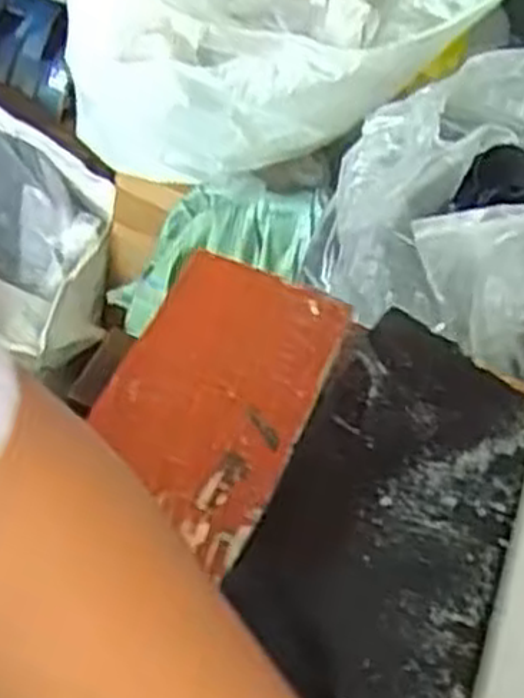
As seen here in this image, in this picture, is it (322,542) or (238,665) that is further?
(322,542)

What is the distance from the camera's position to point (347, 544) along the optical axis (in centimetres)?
55.4

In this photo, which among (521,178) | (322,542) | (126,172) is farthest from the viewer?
(126,172)

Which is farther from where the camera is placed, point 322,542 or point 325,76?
point 325,76

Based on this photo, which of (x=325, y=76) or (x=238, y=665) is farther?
(x=325, y=76)

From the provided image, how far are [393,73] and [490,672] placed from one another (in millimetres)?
752

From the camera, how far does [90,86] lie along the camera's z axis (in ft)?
4.077

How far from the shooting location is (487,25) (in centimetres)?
135.6

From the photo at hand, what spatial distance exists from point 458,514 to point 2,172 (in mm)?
1096

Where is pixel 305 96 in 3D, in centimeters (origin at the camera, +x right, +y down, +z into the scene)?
(4.8, -27.7, 111.5)

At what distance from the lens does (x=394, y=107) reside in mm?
922

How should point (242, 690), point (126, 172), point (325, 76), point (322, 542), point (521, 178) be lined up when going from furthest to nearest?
point (126, 172), point (325, 76), point (521, 178), point (322, 542), point (242, 690)

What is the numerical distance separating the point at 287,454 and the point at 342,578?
0.075m

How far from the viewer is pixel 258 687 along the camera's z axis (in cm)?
32.6

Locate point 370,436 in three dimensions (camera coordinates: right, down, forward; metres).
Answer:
(0.063, 0.051, 0.593)

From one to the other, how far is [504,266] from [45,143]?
985 millimetres

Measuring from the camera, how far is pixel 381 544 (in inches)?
22.05

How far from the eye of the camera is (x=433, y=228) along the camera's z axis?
0.724 metres

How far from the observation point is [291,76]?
1107 millimetres

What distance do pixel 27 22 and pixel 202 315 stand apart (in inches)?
40.61

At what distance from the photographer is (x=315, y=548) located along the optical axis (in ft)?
1.800

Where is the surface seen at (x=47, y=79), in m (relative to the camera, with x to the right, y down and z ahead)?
(-0.318, -0.403, 1.542)

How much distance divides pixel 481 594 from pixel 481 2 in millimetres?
821
